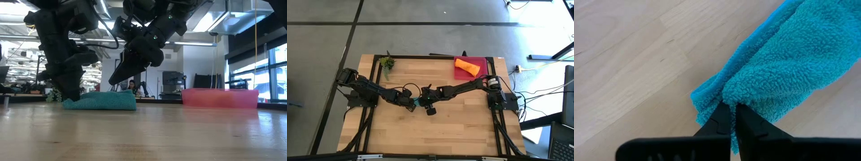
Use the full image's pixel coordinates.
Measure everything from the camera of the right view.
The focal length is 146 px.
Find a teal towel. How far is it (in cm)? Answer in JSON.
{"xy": [728, 96], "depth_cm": 9.1}
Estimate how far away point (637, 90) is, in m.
0.105
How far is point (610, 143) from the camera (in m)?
0.104
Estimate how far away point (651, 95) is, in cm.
10.6
